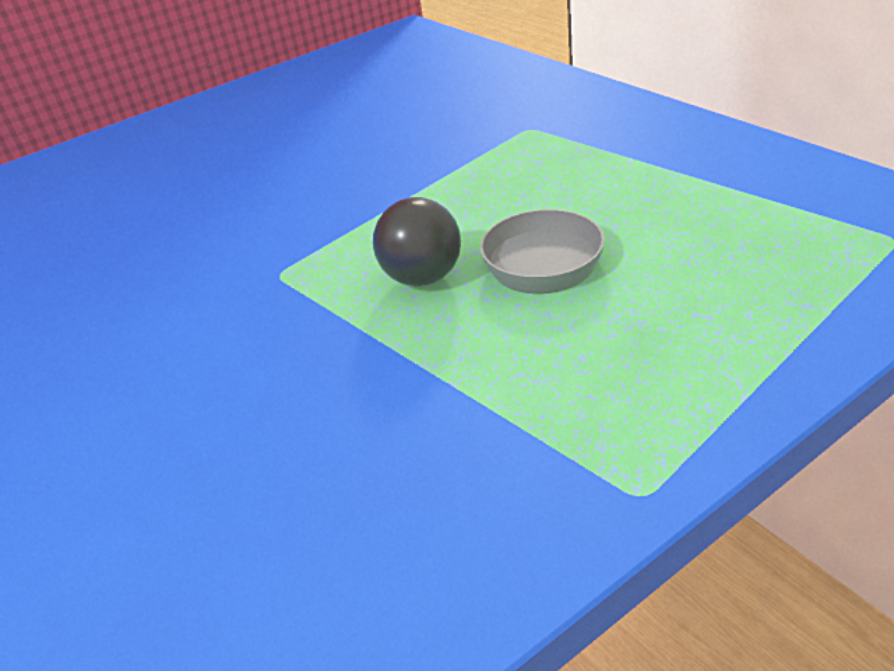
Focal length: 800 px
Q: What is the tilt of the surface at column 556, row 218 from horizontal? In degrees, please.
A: 74
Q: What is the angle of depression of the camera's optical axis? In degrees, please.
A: 39
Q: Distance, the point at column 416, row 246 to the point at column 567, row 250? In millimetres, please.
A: 105
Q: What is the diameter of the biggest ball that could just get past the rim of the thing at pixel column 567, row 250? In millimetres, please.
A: 76
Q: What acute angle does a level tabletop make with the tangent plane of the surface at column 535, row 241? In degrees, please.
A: 0
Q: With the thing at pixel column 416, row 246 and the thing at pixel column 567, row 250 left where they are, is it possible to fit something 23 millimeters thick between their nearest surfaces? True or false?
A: False.
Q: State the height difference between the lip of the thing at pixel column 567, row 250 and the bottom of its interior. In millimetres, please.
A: 13
